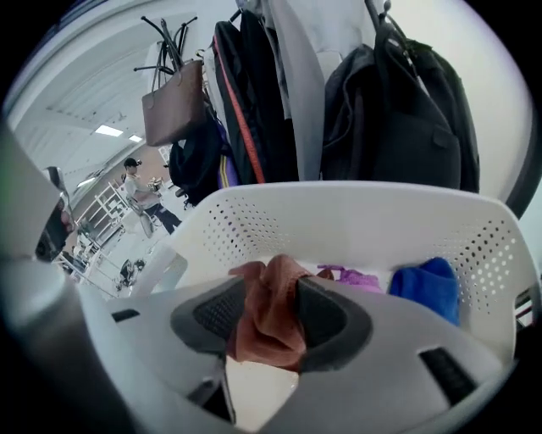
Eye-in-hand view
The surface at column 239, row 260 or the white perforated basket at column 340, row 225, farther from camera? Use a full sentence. Of the pair the surface at column 239, row 260 and the white perforated basket at column 340, row 225, the one farther out is the surface at column 239, row 260.
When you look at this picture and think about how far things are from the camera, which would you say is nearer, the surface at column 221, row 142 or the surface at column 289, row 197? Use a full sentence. The nearer to the camera, of the surface at column 221, row 142 and the surface at column 289, row 197, is the surface at column 289, row 197.
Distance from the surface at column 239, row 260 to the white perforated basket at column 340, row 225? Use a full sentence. The actual distance between the white perforated basket at column 340, row 225 and the surface at column 239, row 260 is close to 15.2 cm.
